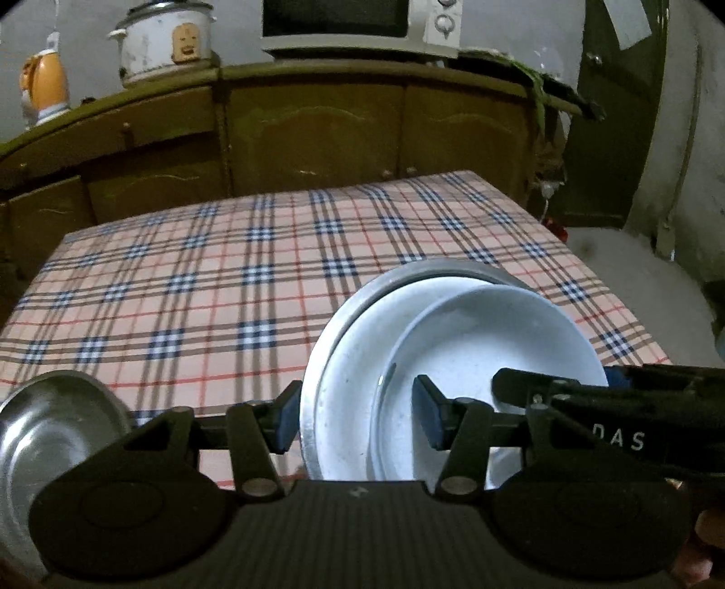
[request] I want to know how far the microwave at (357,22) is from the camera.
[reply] 54.2 cm from the camera.
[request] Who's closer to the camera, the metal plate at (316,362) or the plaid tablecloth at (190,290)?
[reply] It's the metal plate.
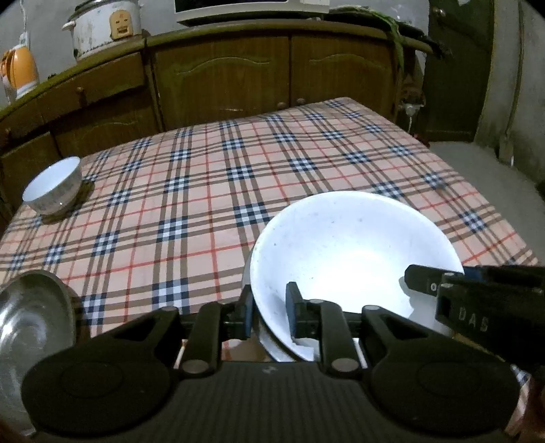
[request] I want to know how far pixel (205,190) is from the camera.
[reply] 35.0 cm from the camera.
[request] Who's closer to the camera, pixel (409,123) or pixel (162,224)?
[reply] It's pixel (162,224).
